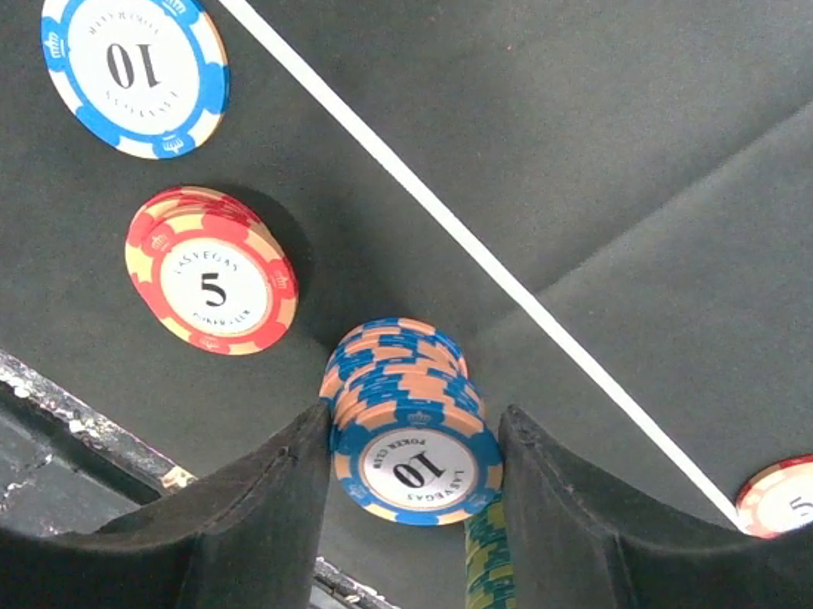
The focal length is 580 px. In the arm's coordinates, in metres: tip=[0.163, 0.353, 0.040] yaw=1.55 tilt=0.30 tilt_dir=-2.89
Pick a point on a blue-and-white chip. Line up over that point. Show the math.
Blue-and-white chip: pixel (133, 50)
Spot straight below the gripper: (413, 418)
Gap right in the image ≈ -0.061 m
Gap up in the image ≈ 0.084 m
Image right, in the arm's axes = (cos(yaw), sin(yaw)) = (cos(1.55), sin(1.55)) = (0.021, 1.000)
Image up, in the arm's axes = (-sin(yaw), cos(yaw)) = (-1.000, 0.021)
Move = gap right × image right + gap up × image up = -0.061 × (0.021, 1.000) + 0.084 × (-1.000, 0.021) = (-0.085, -0.059) m
Goal = tip + move = (0.163, 0.353) + (-0.085, -0.059) = (0.078, 0.294) m
Distance to move = √((-0.085)² + (-0.059)²) = 0.103 m
Already lined up (within 0.02 m)? 0.103 ≥ 0.02, so no
